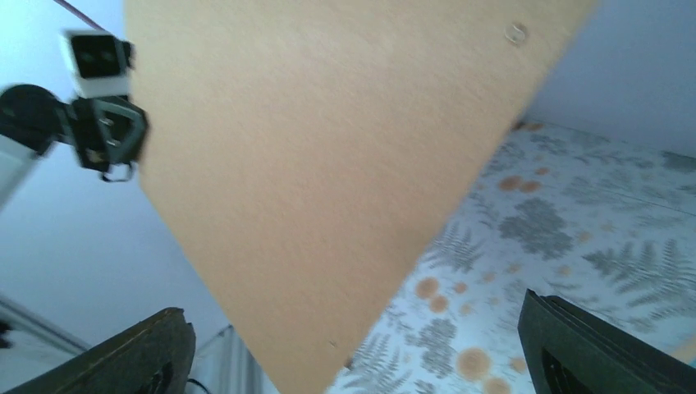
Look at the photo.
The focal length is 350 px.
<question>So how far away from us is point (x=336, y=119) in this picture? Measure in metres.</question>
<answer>Approx. 0.147 m.</answer>
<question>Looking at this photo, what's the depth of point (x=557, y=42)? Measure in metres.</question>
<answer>Approx. 0.087 m.</answer>
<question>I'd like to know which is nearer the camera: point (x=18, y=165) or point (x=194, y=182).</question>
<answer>Point (x=194, y=182).</answer>
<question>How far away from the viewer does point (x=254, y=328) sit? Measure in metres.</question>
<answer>Approx. 0.269 m.</answer>
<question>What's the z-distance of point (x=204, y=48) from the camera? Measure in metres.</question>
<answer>Approx. 0.204 m.</answer>
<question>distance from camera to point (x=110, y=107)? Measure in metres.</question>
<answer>Approx. 0.327 m.</answer>
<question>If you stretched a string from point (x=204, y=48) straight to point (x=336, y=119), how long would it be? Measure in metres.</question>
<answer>Approx. 0.112 m.</answer>
